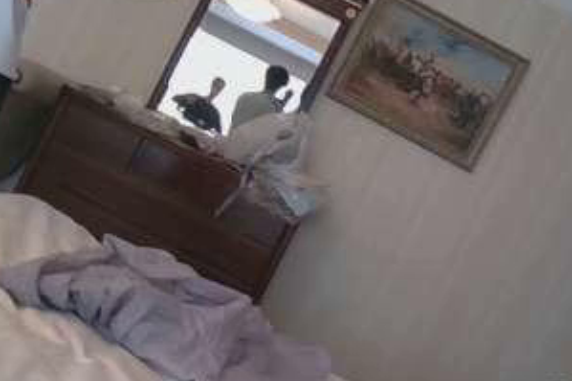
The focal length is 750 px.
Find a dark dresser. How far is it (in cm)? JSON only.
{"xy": [146, 192], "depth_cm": 316.5}
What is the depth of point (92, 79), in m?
3.627
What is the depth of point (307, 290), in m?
3.648
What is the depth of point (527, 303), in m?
3.631
